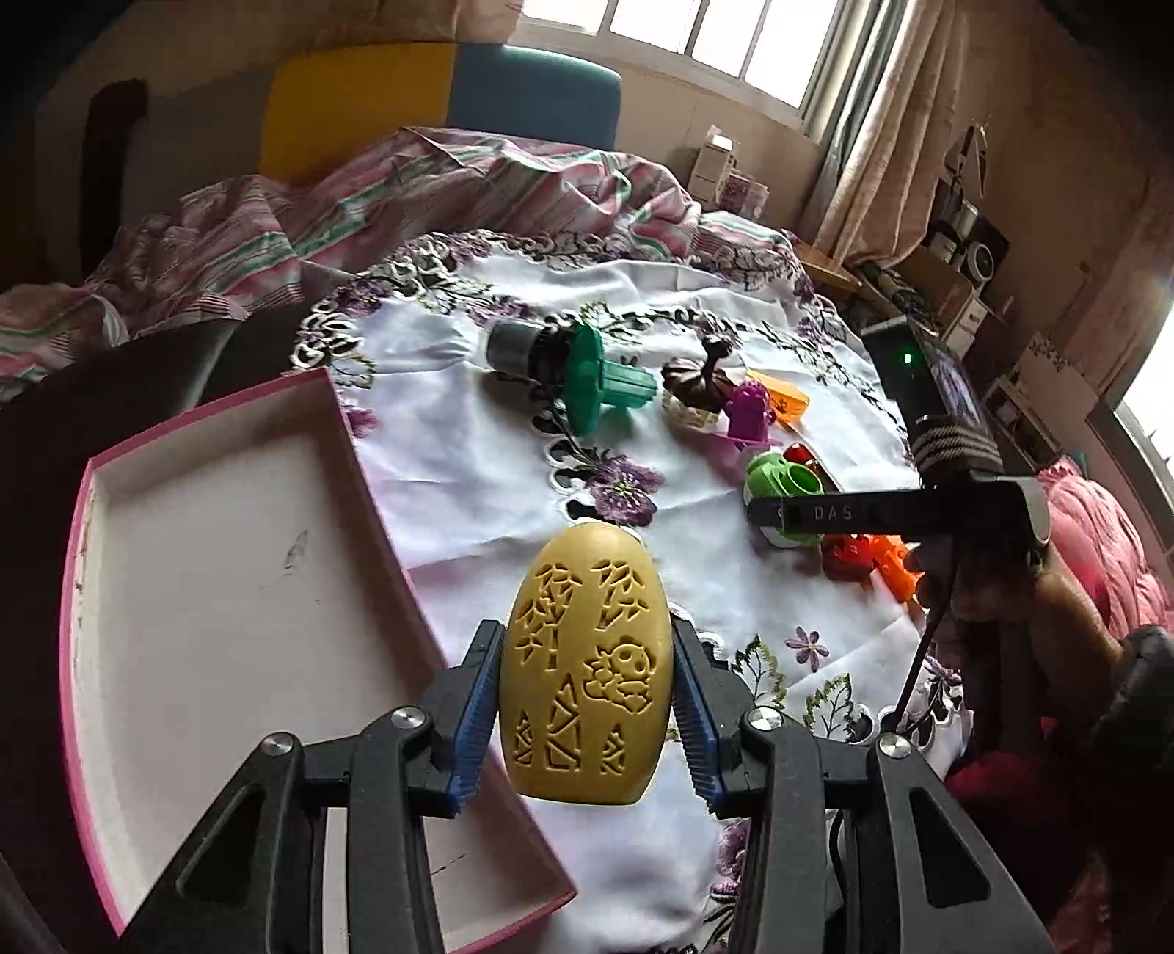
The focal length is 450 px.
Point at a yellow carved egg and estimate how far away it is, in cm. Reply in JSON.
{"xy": [585, 700], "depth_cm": 9.2}
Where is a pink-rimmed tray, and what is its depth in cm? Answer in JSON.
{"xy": [238, 597], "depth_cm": 16.5}
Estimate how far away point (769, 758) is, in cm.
6.3
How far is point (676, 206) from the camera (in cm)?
51.8
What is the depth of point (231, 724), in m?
0.130
